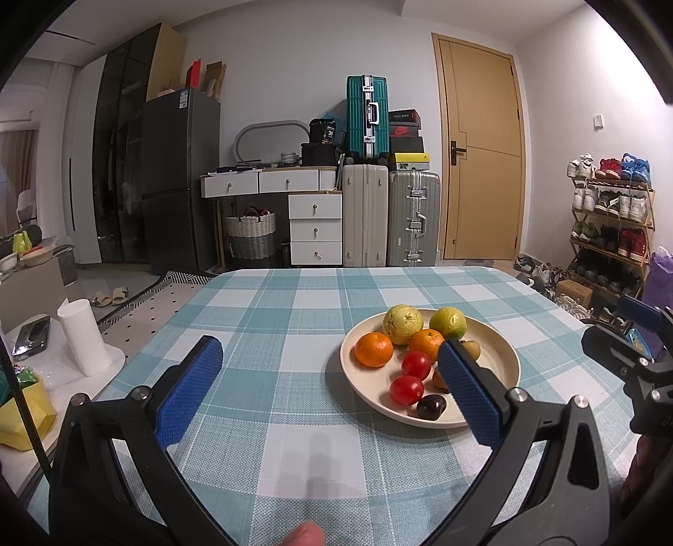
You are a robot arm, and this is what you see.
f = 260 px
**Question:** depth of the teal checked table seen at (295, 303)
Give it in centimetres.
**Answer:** ~42.6cm

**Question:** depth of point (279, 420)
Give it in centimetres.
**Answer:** ~19.4cm

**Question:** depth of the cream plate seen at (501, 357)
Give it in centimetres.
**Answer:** ~23.6cm

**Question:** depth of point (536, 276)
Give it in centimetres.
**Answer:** ~156.5cm

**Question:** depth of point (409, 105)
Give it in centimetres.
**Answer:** ~182.1cm

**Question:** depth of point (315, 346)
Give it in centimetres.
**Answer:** ~30.8cm

